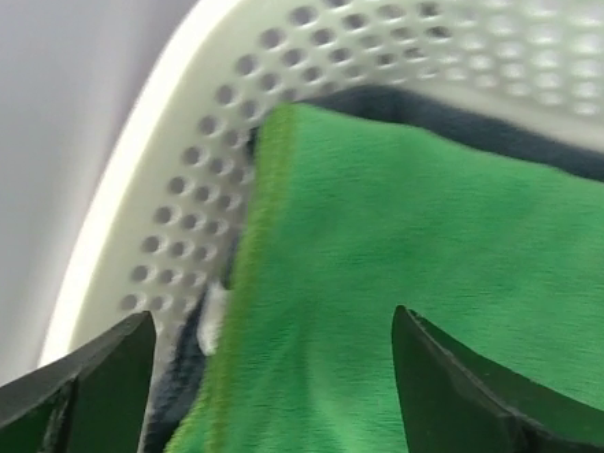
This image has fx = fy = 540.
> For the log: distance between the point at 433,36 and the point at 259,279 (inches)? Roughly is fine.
roughly 4 in
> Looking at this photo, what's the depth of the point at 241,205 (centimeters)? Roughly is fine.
roughly 20 cm
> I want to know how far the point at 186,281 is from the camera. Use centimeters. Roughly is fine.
roughly 20 cm
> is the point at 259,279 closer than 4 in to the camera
no
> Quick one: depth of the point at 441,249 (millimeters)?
roughly 174 mm
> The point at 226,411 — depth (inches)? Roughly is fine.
roughly 6 in
